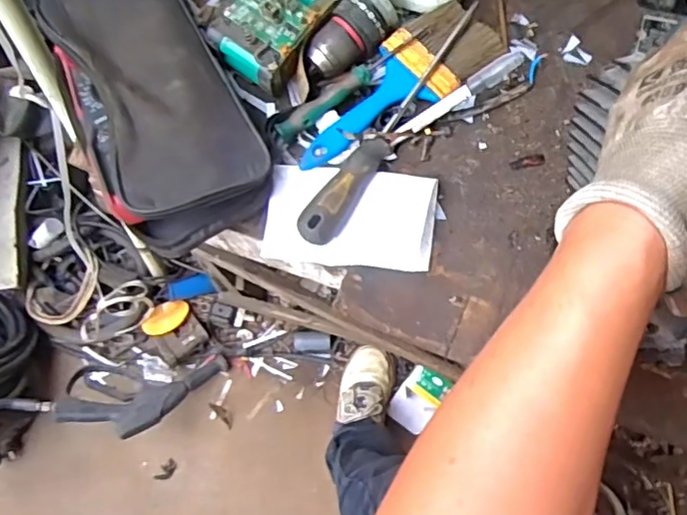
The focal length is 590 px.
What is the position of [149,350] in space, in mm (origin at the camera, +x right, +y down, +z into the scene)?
(-371, 179, 1163)

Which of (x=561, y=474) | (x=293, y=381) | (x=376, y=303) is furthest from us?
(x=293, y=381)

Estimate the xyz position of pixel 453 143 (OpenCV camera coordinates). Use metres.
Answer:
(0.090, -0.094, 0.474)

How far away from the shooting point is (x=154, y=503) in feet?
3.748

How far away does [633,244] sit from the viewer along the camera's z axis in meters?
0.228

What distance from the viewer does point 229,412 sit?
1.190 m

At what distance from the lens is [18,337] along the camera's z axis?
1.116 m

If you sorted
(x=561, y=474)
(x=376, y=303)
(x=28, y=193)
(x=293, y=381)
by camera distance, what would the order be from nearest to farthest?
1. (x=561, y=474)
2. (x=376, y=303)
3. (x=28, y=193)
4. (x=293, y=381)

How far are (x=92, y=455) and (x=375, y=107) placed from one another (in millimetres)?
1018

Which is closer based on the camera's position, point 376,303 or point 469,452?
point 469,452

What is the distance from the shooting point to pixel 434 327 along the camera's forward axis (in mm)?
448

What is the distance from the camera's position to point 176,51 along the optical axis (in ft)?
1.417

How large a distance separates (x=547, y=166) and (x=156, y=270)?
0.869 m

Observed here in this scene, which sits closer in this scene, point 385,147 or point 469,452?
point 469,452

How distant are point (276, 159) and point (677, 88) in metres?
0.305

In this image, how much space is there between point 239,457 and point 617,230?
1079 millimetres

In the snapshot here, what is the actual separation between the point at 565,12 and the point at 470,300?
0.870 feet

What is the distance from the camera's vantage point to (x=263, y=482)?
117.3 centimetres

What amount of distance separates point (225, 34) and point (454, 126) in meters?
0.194

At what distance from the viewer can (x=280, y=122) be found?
18.40 inches

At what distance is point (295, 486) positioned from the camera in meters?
1.173

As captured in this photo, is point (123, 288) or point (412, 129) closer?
point (412, 129)

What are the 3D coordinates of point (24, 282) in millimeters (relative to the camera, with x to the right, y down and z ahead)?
(-584, 46, 1123)
